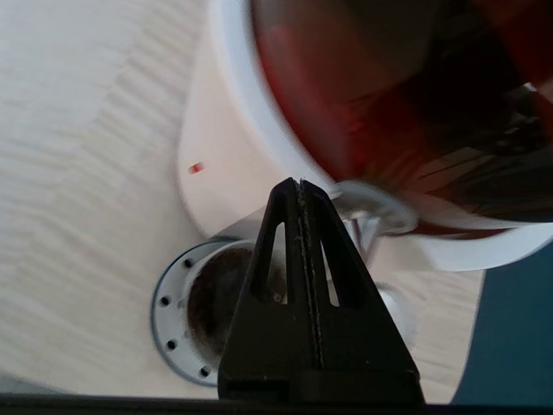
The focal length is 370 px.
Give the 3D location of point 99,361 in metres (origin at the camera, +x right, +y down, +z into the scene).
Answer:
(-0.153, 0.132, 0.311)

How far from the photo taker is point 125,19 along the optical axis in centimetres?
36.6

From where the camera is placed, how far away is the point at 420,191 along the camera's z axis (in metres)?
0.133

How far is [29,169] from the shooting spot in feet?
1.043

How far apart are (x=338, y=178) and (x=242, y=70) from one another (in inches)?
2.02

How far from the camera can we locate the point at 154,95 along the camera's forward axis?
1.193 feet

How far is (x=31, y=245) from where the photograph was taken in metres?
0.309

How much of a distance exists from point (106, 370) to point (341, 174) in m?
0.288

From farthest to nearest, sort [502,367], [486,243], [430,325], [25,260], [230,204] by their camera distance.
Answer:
[502,367]
[430,325]
[25,260]
[230,204]
[486,243]

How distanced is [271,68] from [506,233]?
12.0 centimetres

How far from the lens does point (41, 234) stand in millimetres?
313

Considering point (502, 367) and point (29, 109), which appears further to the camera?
point (502, 367)

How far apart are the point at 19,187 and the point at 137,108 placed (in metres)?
0.127

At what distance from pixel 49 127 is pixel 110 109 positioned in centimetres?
5.5

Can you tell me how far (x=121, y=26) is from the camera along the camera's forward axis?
36.4 centimetres

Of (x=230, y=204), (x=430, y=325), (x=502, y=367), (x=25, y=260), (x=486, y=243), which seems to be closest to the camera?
(x=486, y=243)

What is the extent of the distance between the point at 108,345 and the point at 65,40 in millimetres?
286

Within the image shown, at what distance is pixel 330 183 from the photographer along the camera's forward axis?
13.6cm

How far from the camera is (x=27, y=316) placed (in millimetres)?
300

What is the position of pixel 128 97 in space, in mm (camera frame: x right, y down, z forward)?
(-144, -107, 355)

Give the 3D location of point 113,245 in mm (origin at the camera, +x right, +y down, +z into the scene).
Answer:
(-148, 34, 330)

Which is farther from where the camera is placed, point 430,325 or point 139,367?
point 430,325

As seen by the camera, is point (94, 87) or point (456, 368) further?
point (456, 368)
